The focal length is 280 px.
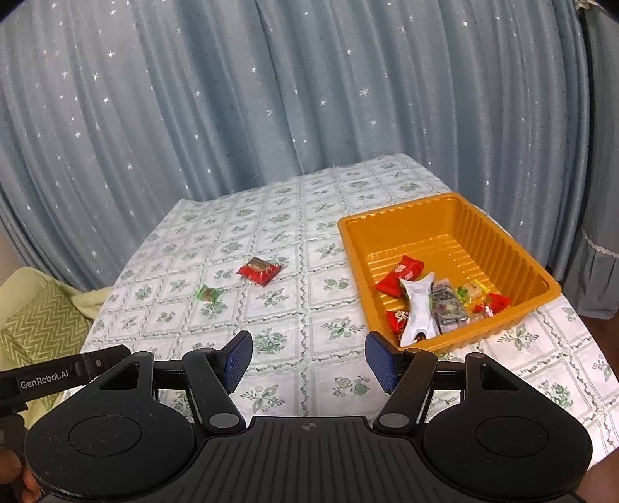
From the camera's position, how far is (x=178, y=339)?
16.31 inches

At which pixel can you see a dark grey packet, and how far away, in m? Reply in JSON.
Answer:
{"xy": [447, 308], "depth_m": 0.309}

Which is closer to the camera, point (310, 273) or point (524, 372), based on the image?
point (524, 372)

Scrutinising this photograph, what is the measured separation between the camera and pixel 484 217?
35.4cm

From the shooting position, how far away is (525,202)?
101.5cm

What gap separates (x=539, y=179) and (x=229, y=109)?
1270mm

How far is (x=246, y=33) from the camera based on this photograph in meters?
0.601

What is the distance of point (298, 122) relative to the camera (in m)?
0.806

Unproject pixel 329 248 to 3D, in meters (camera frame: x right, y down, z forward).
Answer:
(0.036, -0.033, 0.506)

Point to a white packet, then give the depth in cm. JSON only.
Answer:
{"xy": [418, 313], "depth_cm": 29.9}

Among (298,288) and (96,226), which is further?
(96,226)

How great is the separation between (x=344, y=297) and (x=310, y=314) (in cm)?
5.3

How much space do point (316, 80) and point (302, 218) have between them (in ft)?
1.612

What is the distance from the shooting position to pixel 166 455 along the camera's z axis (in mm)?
43

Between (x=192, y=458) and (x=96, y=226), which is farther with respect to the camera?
(x=96, y=226)

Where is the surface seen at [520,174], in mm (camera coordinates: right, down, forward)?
(914, -402, 955)

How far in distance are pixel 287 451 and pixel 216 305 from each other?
440 mm

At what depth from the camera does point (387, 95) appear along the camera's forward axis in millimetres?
740

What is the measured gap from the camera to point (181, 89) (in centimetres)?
72.0
